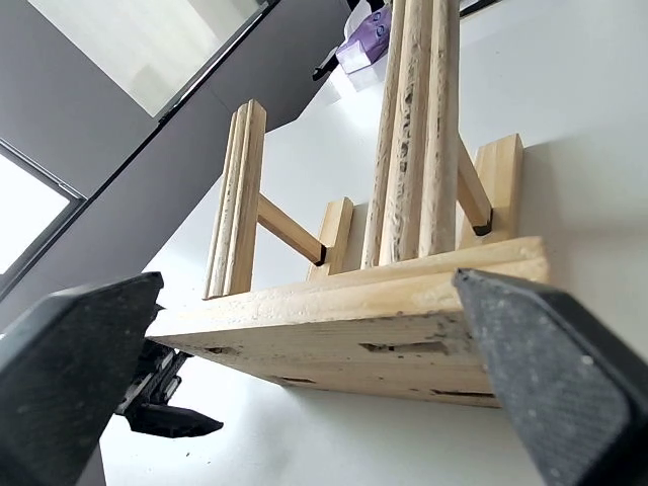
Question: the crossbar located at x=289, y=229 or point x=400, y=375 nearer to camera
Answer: Point x=400, y=375.

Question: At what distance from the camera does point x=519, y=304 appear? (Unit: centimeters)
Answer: Roughly 6.1 centimetres.

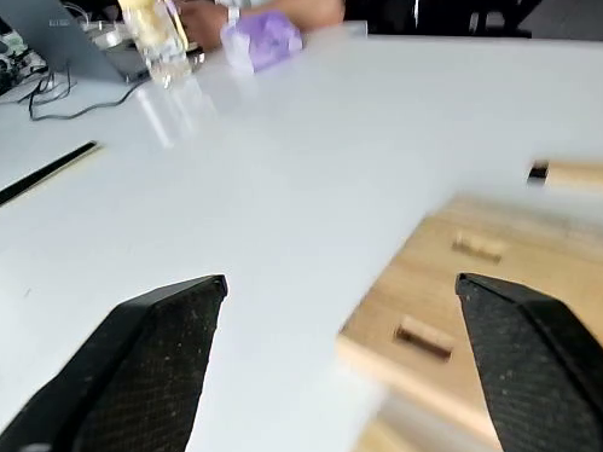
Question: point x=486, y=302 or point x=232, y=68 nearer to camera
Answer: Point x=486, y=302.

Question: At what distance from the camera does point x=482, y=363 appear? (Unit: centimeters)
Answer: Roughly 8.0 centimetres.

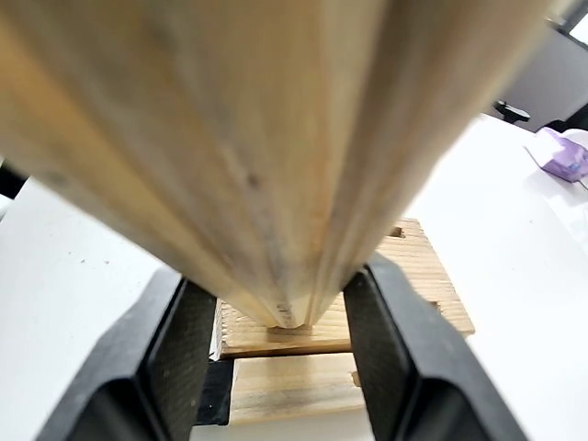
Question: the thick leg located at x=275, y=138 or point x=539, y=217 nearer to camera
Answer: The thick leg located at x=275, y=138.

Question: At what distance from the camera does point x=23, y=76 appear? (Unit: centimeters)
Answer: Roughly 3.2 centimetres.

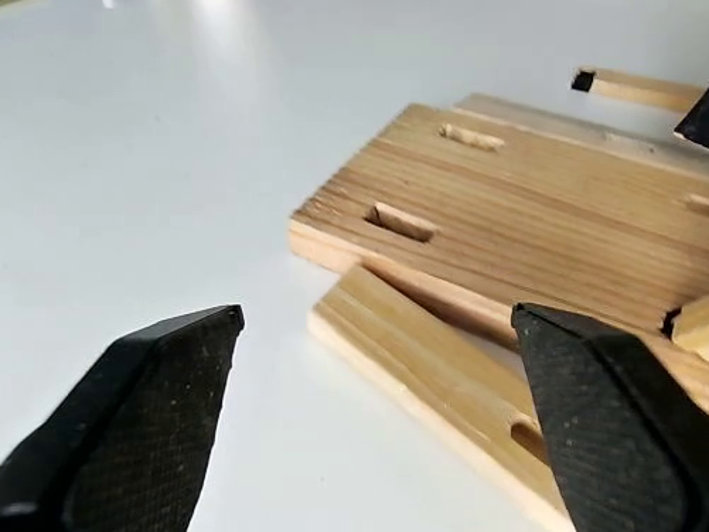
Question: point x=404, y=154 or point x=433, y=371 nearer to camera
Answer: Point x=433, y=371.

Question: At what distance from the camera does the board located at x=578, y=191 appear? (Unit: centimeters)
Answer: Roughly 23.7 centimetres.

